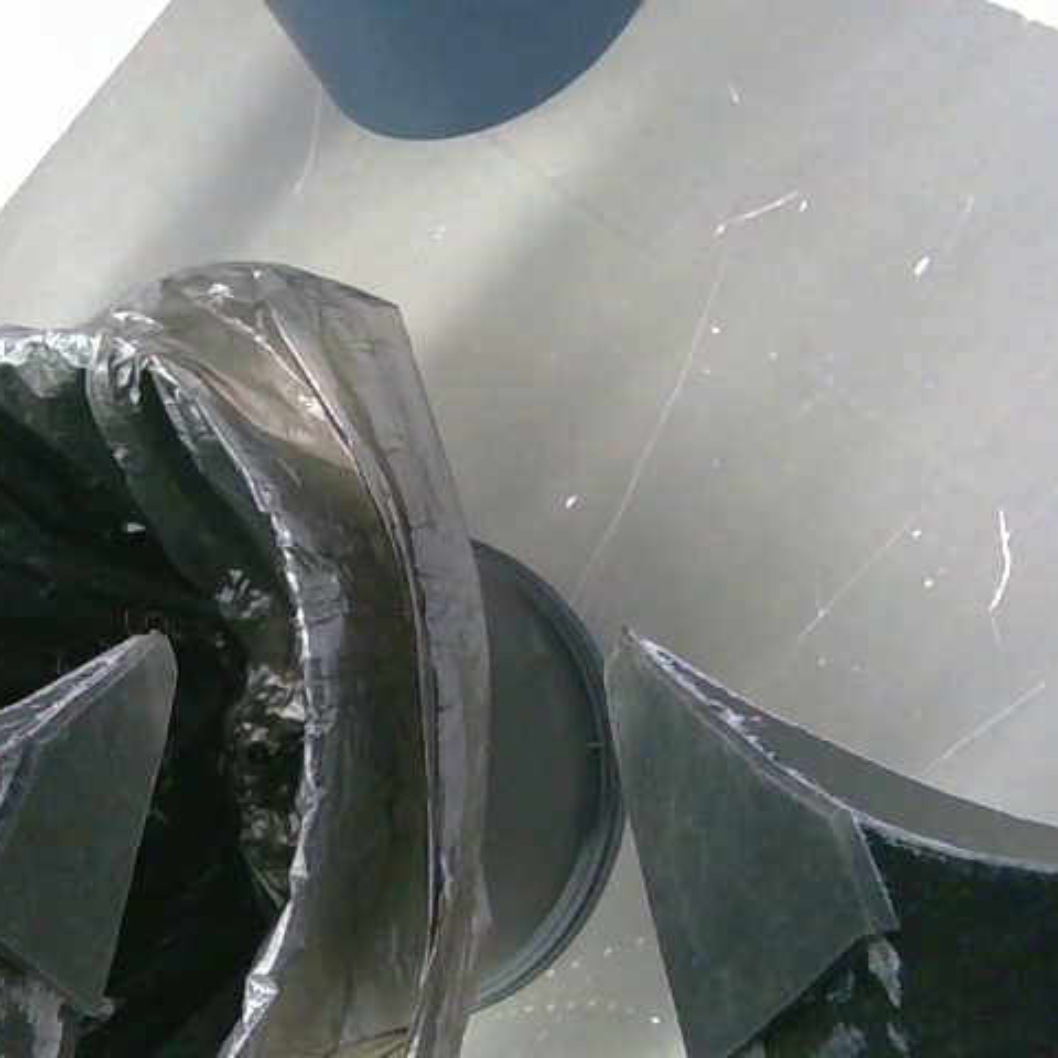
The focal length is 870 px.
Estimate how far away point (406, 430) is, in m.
0.221
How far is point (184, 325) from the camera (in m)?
0.216
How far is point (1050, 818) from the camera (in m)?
0.317
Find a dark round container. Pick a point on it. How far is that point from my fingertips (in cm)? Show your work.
Where the fingertips would meet: pixel (388, 653), depth ≈ 14.9 cm
Dark round container: pixel (554, 827), depth ≈ 38.7 cm
Ahead = object depth − fingertip depth = 38.7 − 14.9 = 23.8 cm
Right of the fingertips ≈ 6.9 cm
Down from the fingertips ≈ 11.1 cm
Straight-line distance = √(ahead² + right² + down²) = √(23.8² + 6.9² + 11.1²) = 27.2 cm
